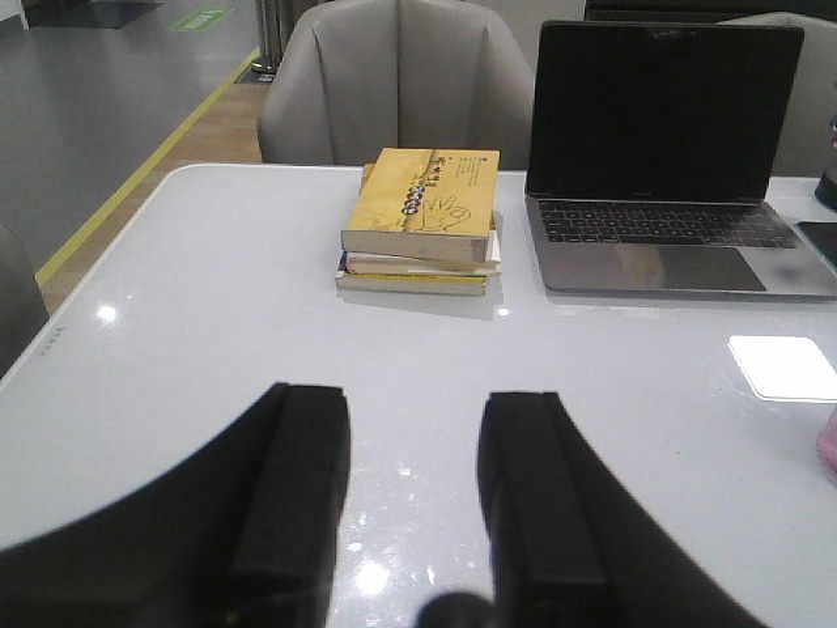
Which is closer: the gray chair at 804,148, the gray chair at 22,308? the gray chair at 22,308
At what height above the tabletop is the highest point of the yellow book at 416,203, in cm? approx. 6.8cm
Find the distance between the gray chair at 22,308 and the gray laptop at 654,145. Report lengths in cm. approx. 73.7cm
